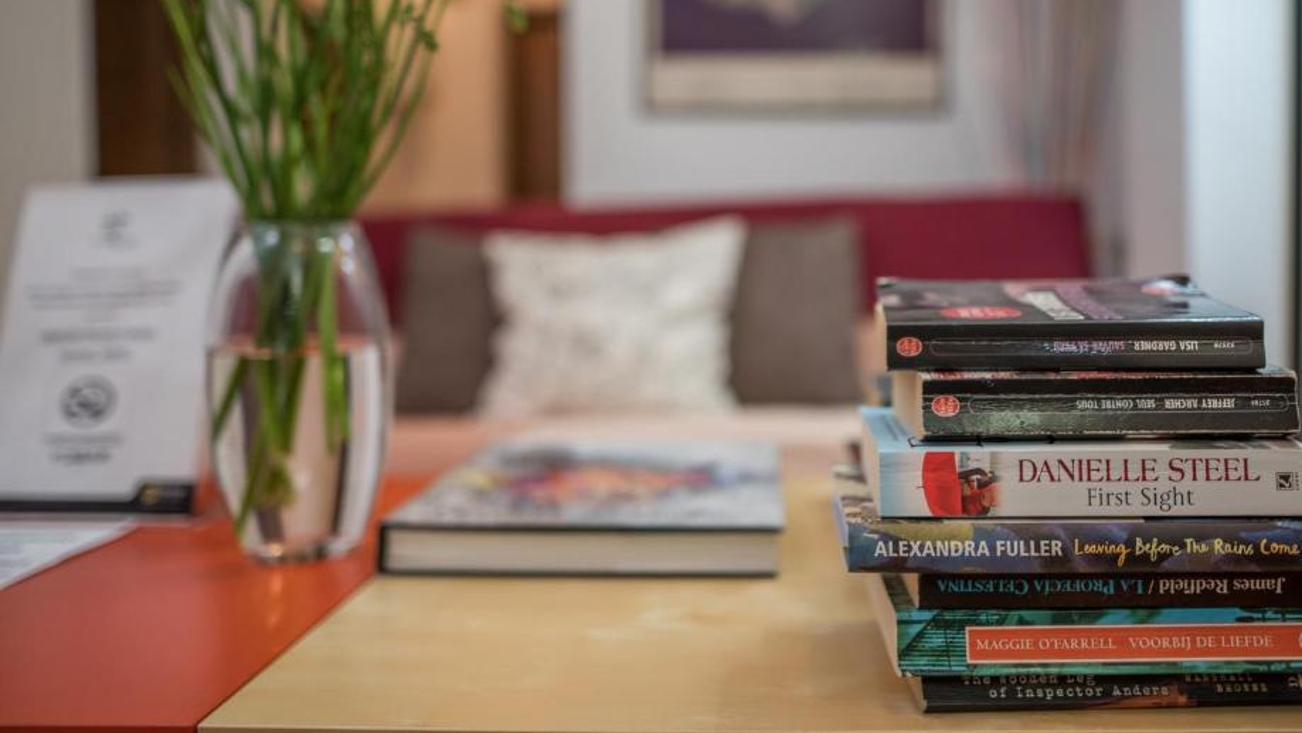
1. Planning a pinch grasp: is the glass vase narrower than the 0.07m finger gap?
No
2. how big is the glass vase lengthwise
close to 0.216m
